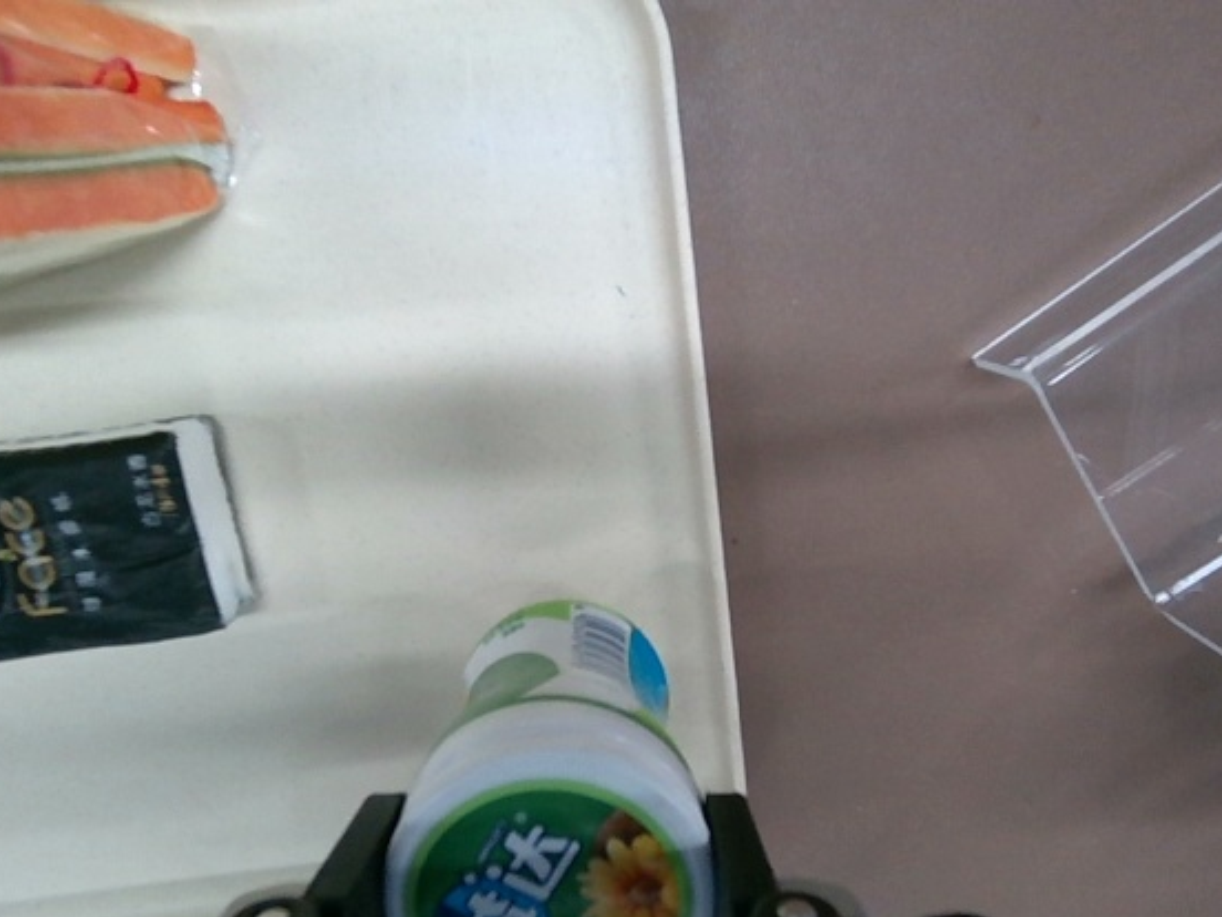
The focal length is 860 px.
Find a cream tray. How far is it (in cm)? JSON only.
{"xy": [452, 269], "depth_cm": 22.1}
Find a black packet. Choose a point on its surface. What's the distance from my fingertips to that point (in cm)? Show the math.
Where the fingertips would meet: pixel (562, 826), depth ≈ 15.5 cm
Black packet: pixel (71, 539), depth ≈ 20.7 cm
Forward = object depth - fingertip depth = 20.7 - 15.5 = 5.2 cm
Right of the fingertips ≈ -12.4 cm
Down from the fingertips ≈ -5.2 cm
Straight-line distance = √(forward² + right² + down²) = √(5.2² + (-12.4)² + (-5.2)²) = 14.4 cm
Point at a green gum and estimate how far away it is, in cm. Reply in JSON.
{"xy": [547, 853], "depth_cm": 13.3}
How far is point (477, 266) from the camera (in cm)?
22.1
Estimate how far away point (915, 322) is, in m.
0.231
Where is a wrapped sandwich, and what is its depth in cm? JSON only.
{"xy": [29, 156], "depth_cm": 16.6}
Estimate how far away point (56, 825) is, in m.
0.266
